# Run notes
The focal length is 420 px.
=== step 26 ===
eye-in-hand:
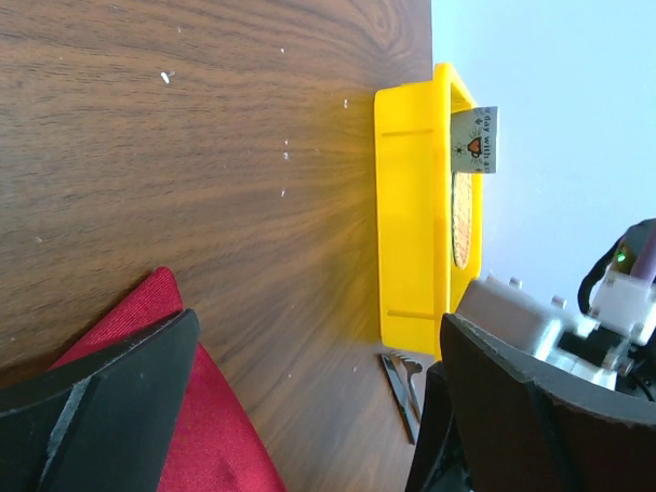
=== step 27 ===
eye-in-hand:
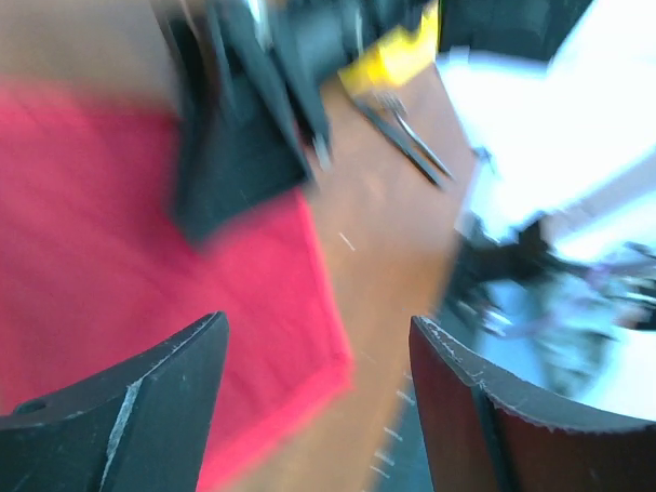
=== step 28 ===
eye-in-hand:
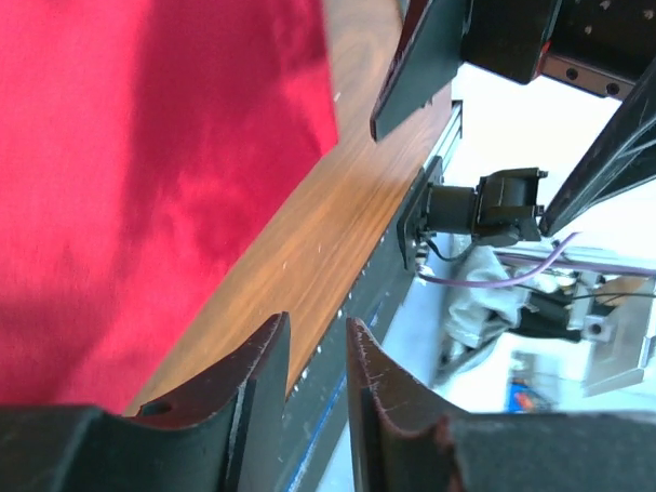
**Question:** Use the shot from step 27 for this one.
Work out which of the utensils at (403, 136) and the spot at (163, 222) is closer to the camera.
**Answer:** the spot at (163, 222)

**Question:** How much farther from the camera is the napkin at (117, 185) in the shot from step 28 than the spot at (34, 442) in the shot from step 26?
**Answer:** 0.083 m

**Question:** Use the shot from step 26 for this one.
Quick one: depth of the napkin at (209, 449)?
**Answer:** 0.160 m

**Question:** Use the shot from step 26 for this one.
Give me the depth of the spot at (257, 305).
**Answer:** 0.198 m

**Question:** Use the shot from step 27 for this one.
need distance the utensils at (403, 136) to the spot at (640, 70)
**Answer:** 0.411 m

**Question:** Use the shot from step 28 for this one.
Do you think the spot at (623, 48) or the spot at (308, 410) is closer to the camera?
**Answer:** the spot at (623, 48)

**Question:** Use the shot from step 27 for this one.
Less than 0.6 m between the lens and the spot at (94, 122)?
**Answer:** yes

